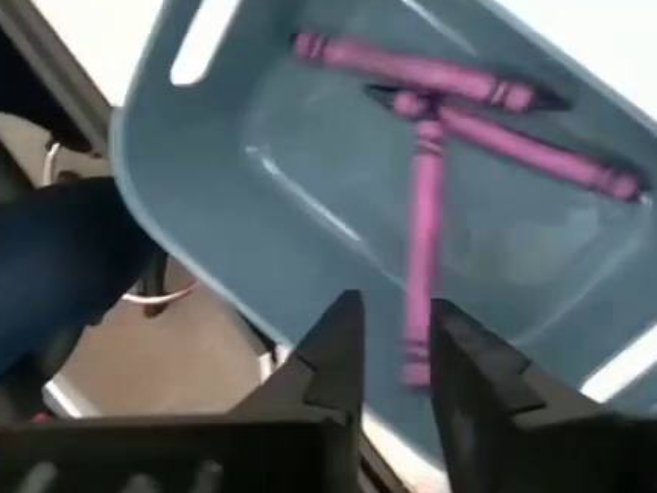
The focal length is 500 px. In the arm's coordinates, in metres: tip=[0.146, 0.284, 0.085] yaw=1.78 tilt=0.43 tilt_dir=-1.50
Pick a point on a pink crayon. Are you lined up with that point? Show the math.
Pink crayon: at (422, 242)
Where the gripper would land: (458, 239)
Offset right in the picture ≈ -0.010 m
Offset up in the picture ≈ 0.002 m
Picture right, in the arm's axes = (cos(yaw), sin(yaw)) = (cos(1.78), sin(1.78)) = (-0.208, 0.978)
Picture up, in the arm's axes = (-sin(yaw), cos(yaw)) = (-0.978, -0.208)
Move = offset right * picture right + offset up * picture up = -0.010 * (-0.208, 0.978) + 0.002 * (-0.978, -0.208) = (0.000, -0.010) m
New position = tip + move = (0.146, 0.284) + (0.000, -0.010) = (0.146, 0.274) m
Length of the move = sqrt(0.000^2 + (-0.010)^2) = 0.010 m
Lined up (within 0.02 m)? 0.010 < 0.02, so yes
